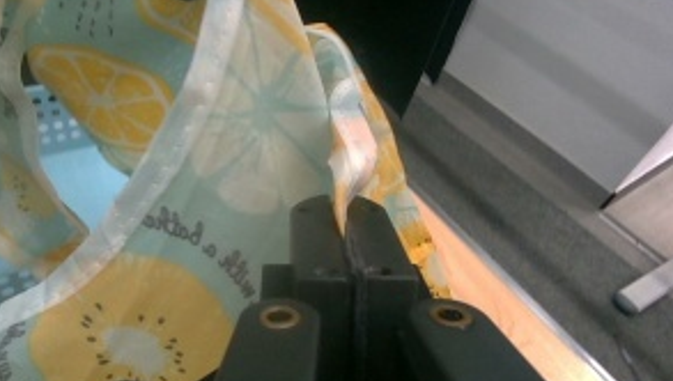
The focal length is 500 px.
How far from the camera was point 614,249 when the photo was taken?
1.560 metres

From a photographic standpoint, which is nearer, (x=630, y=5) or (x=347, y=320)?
(x=347, y=320)

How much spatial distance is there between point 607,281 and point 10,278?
1.514 m

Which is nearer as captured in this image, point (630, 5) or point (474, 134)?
point (630, 5)

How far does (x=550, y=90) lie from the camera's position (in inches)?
66.14

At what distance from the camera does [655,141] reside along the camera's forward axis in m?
1.499

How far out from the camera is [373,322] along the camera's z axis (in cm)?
7.7

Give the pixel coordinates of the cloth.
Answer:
(148, 106)

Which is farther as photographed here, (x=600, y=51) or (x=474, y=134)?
(x=474, y=134)

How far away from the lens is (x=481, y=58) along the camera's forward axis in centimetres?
183.9

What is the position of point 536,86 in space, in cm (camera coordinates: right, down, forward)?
(64.7, -34.0, 171.0)

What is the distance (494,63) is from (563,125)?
0.317 metres

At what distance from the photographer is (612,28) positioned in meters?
1.484

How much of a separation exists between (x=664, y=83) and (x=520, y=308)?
3.982 ft

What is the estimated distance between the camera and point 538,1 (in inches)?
63.45

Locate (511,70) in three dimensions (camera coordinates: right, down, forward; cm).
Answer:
(58.4, -40.6, 176.4)

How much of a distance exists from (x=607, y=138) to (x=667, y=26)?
13.46 inches

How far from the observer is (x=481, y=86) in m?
1.878
